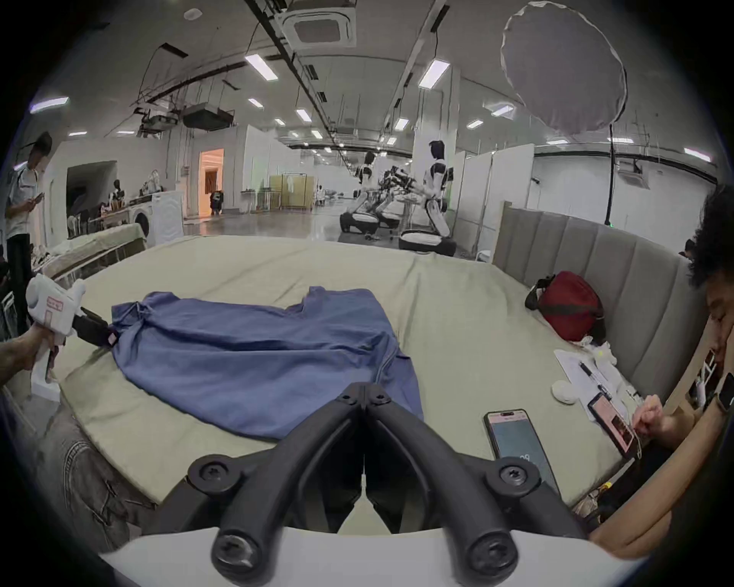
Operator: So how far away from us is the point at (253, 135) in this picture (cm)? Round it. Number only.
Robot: 523
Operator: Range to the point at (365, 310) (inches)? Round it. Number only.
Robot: 19
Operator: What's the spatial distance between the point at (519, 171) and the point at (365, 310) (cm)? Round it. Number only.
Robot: 289
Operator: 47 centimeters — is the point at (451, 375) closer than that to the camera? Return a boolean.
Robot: true
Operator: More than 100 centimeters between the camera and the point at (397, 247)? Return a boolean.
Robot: true
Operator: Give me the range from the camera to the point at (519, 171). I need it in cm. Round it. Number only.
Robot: 198
